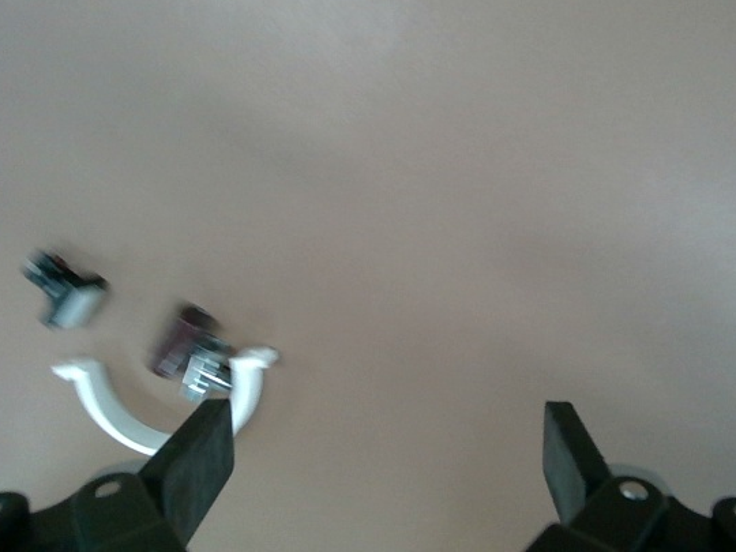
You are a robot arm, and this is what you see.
The gap between the jaw tips and the brown clip at (187, 349) is about 35 centimetres.
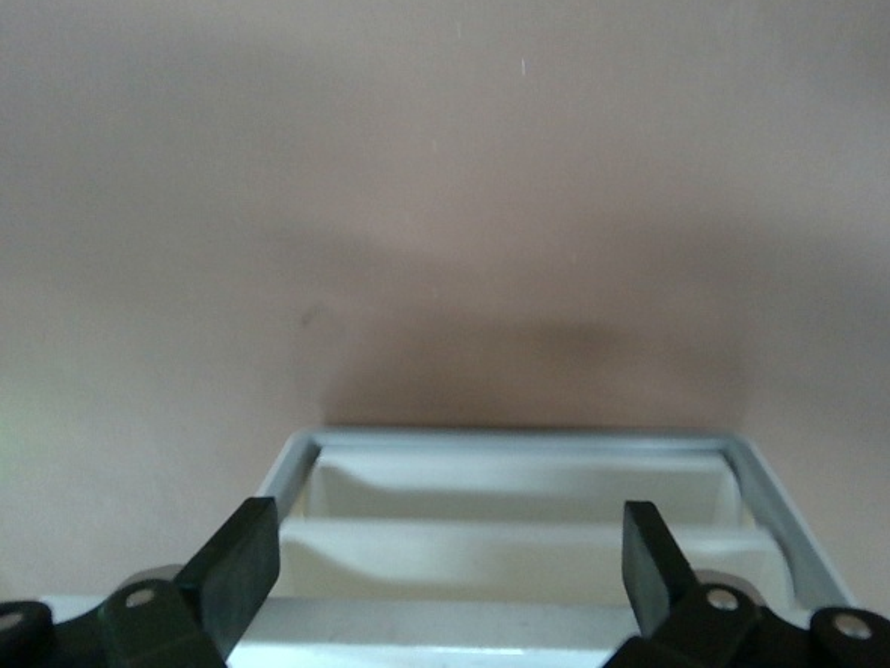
The gap between the jaw tips and the drawer at (513, 540) is about 14 centimetres.
